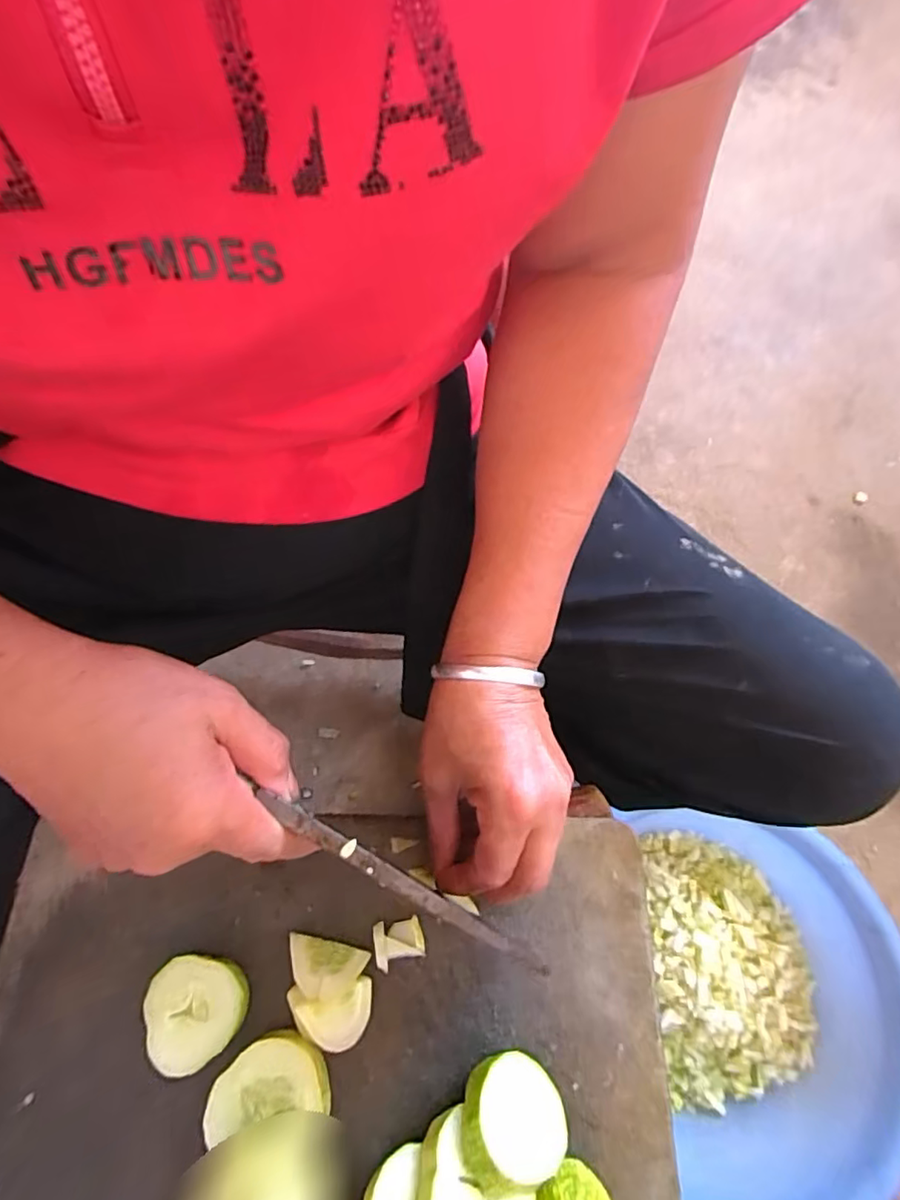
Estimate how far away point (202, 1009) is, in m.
0.282
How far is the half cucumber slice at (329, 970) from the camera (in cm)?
29.4
